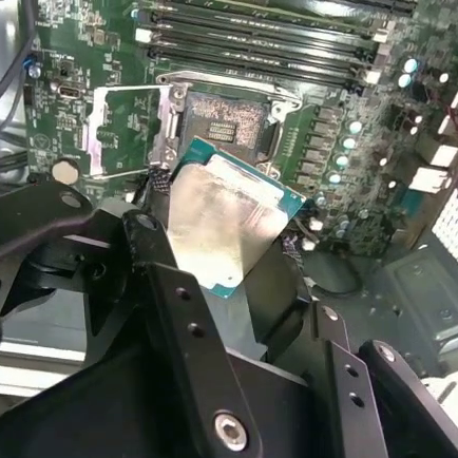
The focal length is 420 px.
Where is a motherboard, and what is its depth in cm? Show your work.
Position in the image: (322, 94)
Opposite edges: (27, 128), (445, 128)
Size in pixels = 445 − 27 = 418 px
Physical size ≈ 29.5 cm
Depth = focal length × physical size / size in pixels = 420 × 29.5 / 418 = 29.6 cm
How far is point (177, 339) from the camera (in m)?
0.07
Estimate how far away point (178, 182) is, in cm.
13.8
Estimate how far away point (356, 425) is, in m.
0.08
